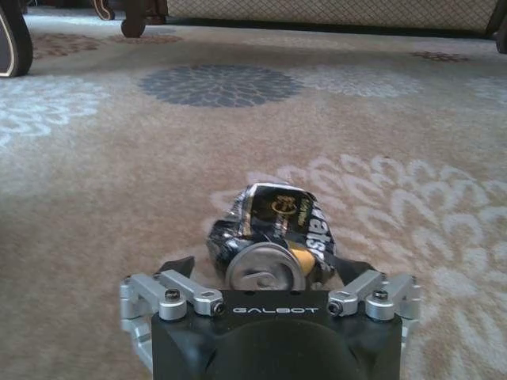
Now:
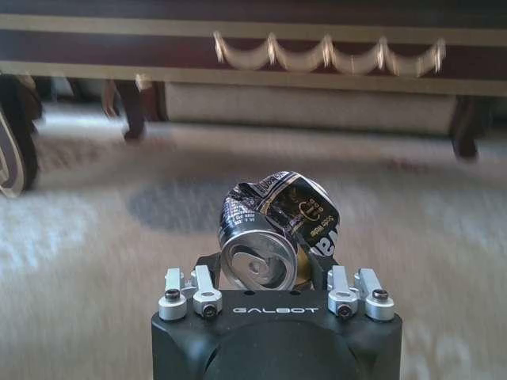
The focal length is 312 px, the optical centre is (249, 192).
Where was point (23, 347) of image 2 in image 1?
[49, 196]
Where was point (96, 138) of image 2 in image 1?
[90, 33]
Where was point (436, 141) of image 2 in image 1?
[472, 39]
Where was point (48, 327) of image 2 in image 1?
[74, 181]
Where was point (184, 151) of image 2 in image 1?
[192, 44]
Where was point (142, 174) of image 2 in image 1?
[150, 61]
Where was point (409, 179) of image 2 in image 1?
[450, 67]
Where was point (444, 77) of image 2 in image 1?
out of view
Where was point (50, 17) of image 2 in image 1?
out of view
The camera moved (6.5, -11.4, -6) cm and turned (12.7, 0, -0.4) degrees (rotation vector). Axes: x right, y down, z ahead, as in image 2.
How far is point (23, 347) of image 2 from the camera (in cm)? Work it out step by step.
Match in image 1: (49, 196)
Lens distortion: small
Without the rotation = (49, 196) rotated by (-12.7, 0, 0.4) degrees = (43, 265)
Shift in y = 265 − 347 = -82 px
Pixels from centre = 265 − 192 = 73 px
Depth = (focal length × move down − pixels from centre × move ahead) / shift = (312 × (-11.4) − 73 × (-6)) / (-82) = (-3556.8 − (-438)) / (-82) = -3118.8 / (-82) = 38.0 cm
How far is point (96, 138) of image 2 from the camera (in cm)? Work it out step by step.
Match in image 1: (90, 33)
Lens distortion: small
Without the rotation = (90, 33) rotated by (-12.7, 0, 0.4) degrees = (104, 111)
Shift in y = 111 − 138 = -27 px
Pixels from centre = 111 − 192 = -81 px
Depth = (focal length × move down − pixels from centre × move ahead) / shift = (312 × (-11.4) − (-81) × (-6)) / (-27) = (-3556.8 − 486) / (-27) = -4042.8 / (-27) = 149.7 cm
